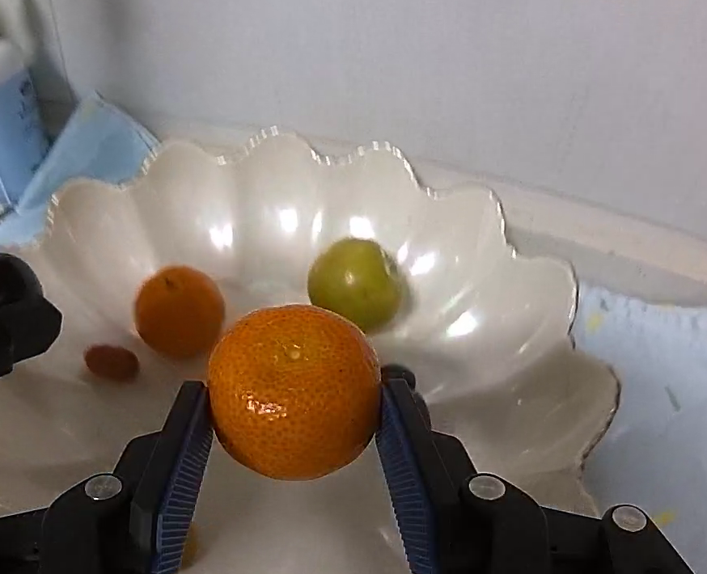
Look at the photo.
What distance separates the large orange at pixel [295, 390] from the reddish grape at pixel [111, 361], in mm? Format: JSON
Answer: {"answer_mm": 161}
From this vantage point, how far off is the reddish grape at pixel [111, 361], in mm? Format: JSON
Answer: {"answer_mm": 223}
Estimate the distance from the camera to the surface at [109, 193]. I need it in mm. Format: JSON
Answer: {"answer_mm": 247}
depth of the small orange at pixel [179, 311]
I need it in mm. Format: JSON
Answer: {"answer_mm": 226}
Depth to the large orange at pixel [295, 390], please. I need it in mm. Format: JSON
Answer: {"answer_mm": 104}
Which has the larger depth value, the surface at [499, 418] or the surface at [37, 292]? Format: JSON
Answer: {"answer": "surface at [499, 418]"}
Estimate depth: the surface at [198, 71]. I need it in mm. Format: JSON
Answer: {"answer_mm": 280}
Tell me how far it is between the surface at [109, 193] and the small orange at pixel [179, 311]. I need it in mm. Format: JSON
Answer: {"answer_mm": 84}
